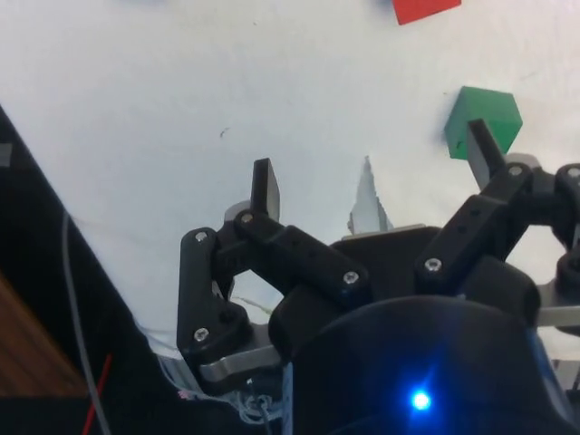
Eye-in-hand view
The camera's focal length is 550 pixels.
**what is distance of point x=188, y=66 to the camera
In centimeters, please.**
about 53.1 centimeters

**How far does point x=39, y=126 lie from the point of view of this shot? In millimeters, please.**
about 597 millimeters

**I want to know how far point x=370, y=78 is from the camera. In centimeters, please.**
about 52.5 centimeters

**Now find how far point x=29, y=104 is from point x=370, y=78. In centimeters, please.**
about 35.1 centimeters

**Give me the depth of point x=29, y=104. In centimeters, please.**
about 57.8 centimeters

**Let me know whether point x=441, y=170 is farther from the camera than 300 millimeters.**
yes

